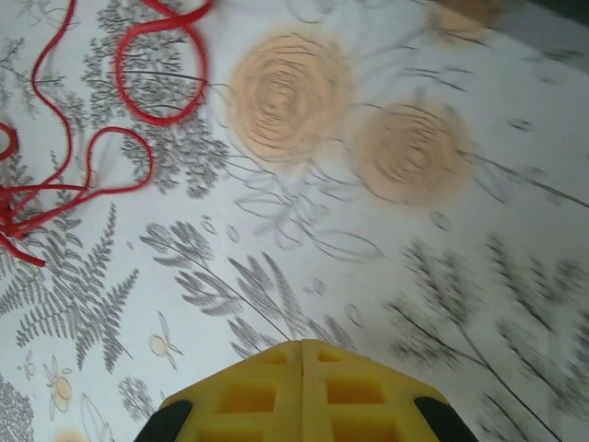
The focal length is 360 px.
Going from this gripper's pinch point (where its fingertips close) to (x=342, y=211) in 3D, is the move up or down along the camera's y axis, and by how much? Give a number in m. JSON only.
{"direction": "up", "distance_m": 0.038}

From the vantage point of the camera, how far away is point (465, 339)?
0.312 feet

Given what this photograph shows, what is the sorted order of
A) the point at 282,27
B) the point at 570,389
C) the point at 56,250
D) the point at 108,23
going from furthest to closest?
the point at 56,250, the point at 108,23, the point at 282,27, the point at 570,389

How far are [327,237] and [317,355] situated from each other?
1.50 inches

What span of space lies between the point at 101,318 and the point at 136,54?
0.353 ft

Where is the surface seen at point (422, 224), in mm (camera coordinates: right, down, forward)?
(34, 1, 97)

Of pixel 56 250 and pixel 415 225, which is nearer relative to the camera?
pixel 415 225

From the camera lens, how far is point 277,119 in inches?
4.43

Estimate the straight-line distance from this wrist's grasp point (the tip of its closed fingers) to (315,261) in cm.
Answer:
2.9

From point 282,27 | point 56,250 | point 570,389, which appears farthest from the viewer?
point 56,250

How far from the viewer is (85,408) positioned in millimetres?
160

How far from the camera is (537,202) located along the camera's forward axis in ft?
0.284

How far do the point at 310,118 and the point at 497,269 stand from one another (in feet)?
0.217

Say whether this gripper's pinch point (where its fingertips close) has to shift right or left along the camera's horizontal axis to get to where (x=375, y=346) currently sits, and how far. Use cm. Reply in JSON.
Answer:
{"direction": "right", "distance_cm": 2.2}

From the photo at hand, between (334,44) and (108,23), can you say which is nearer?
(334,44)

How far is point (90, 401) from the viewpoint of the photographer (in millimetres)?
158

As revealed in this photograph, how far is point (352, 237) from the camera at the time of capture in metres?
0.106

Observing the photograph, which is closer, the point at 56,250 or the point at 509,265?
the point at 509,265

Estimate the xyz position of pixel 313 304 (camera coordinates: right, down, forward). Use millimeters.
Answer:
(5, 26, 112)

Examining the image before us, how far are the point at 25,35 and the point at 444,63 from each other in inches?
6.98

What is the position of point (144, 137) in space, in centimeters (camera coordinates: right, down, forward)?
(-5.7, -3.1, 13.5)

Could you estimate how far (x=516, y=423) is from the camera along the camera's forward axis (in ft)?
0.300

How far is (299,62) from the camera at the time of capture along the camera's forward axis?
0.108 metres

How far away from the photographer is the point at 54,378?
0.550ft

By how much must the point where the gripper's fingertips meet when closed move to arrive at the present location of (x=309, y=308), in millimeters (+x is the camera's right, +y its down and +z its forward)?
(3, -8, 19)

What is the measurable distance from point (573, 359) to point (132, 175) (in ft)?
0.493

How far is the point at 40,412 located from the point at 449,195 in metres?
0.209
